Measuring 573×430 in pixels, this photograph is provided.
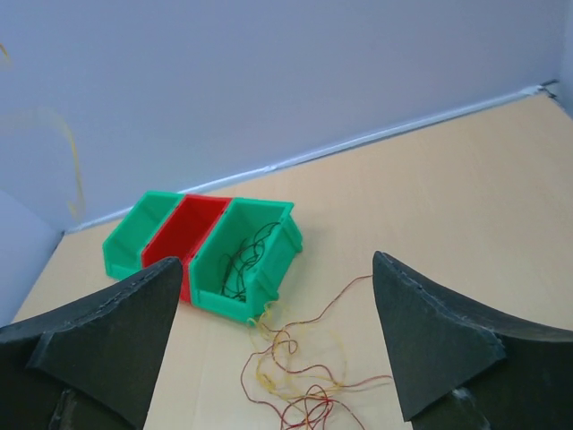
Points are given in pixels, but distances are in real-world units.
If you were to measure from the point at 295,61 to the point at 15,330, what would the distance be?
0.61 meters

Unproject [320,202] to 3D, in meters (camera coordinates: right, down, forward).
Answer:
(0.056, -0.027, 0.621)

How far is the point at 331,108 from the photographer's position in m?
0.67

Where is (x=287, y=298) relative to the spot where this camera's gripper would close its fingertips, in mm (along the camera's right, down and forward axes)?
(5, 98, 364)

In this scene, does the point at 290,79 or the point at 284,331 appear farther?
the point at 290,79

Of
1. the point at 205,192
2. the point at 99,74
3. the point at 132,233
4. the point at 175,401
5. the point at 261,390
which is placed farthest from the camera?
the point at 205,192

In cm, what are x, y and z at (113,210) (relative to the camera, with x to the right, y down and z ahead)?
(-44.0, -1.9, 88.6)

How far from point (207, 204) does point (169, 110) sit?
206 mm

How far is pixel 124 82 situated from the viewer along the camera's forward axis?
0.64 metres

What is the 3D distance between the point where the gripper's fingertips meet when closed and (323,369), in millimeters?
324

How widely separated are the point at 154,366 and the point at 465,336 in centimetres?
9.8

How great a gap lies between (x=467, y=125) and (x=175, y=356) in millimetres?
604

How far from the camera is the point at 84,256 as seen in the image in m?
0.81

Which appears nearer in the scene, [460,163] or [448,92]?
[460,163]

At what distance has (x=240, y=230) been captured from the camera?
595 millimetres

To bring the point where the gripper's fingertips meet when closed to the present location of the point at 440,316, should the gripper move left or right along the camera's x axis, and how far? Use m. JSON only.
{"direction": "right", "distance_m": 0.042}

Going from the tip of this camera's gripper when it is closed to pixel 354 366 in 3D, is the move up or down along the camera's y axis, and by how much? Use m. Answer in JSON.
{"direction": "down", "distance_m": 0.155}

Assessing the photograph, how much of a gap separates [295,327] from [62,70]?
0.59 meters

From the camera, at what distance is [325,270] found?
0.52 m

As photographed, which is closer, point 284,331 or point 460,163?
point 284,331

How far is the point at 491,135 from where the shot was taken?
0.57 meters

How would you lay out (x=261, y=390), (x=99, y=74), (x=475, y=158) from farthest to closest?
(x=99, y=74) → (x=475, y=158) → (x=261, y=390)

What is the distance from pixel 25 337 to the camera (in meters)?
0.07

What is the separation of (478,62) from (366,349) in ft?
1.70

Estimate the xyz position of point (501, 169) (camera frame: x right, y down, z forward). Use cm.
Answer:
(31.5, -7.0, 51.6)

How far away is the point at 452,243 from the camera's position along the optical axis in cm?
46.9

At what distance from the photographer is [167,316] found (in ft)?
0.43
